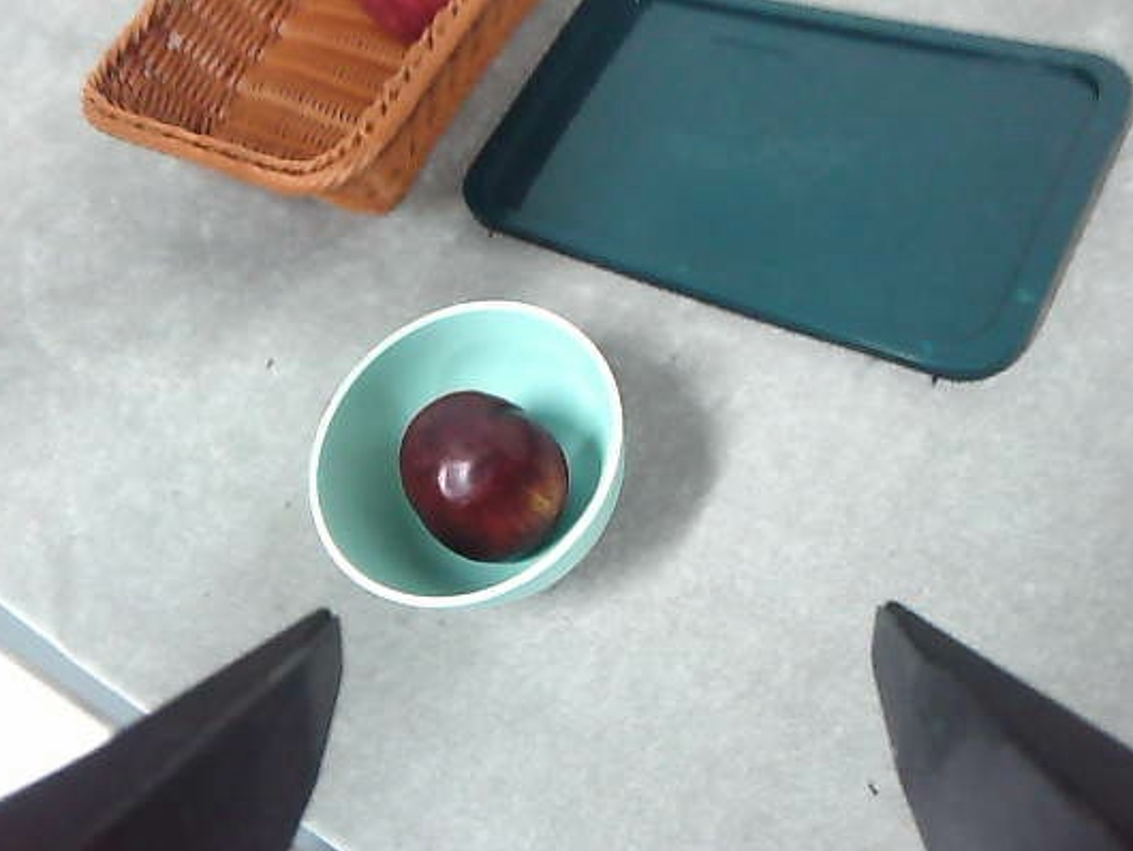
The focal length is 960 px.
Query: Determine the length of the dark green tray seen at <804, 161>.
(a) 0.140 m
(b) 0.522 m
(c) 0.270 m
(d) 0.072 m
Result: c
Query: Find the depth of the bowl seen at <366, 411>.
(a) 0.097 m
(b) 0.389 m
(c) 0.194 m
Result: b
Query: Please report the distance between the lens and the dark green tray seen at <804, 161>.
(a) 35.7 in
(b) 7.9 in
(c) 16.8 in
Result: c
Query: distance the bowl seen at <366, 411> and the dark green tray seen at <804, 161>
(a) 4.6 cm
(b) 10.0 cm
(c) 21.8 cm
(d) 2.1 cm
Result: c
